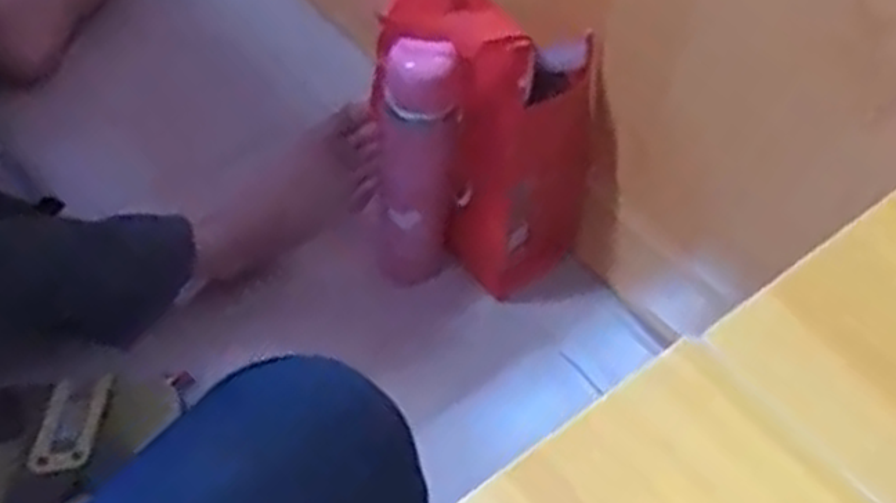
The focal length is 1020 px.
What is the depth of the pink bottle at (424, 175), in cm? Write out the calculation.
Edges: (425, 40), (407, 284)
Real size ≈ 22.8 cm
Size in pixels = √((425 - 407)² + (284 - 40)²) = 245 px
Depth = focal length · real size / size in pixels = 1020 · 22.8 / 245 = 94.9 cm
